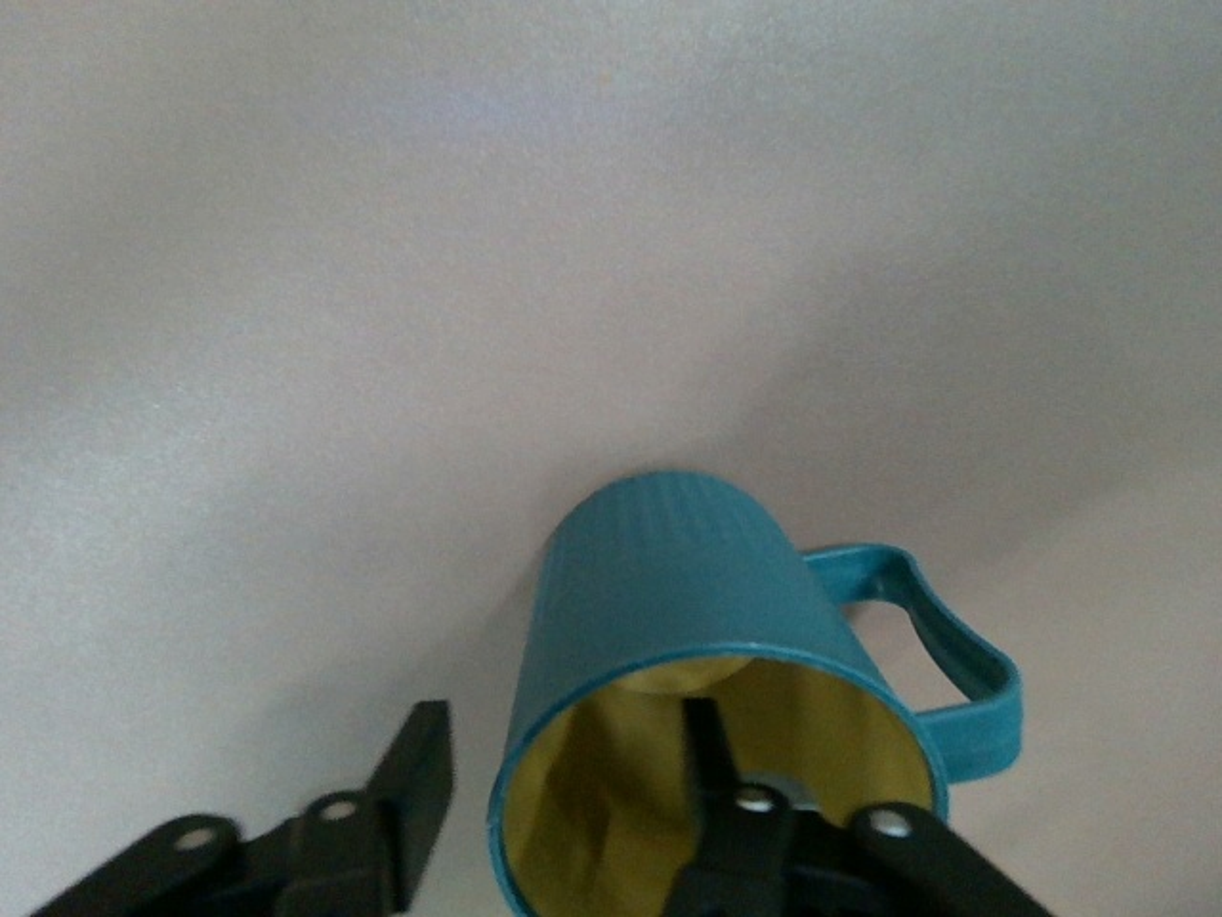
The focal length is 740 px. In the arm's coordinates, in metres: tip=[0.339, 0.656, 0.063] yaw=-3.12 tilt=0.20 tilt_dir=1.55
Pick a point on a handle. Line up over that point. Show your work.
Handle: at (978, 734)
Where the gripper would land: (579, 599)
Offset right in the picture ≈ 0.084 m
Offset up in the picture ≈ 0.008 m (measured parallel to the ground, though from here the point appears below the landing spot)
Picture right, in the arm's axes = (cos(yaw), sin(yaw)) = (cos(-3.12), sin(-3.12)) = (-1.000, -0.022)
Picture up, in the arm's axes = (-sin(yaw), cos(yaw)) = (0.022, -1.000)
Move = offset right × picture right + offset up × picture up = 0.084 × (-1.000, -0.022) + 0.008 × (0.022, -1.000) = (-0.084, -0.010) m
Target = tip + move = (0.339, 0.656) + (-0.084, -0.010) = (0.255, 0.646) m
Length of the move = √((-0.084)² + (-0.010)²) = 0.085 m
Lined up before moving (within 0.02 m)? 0.085 ≥ 0.02, so no
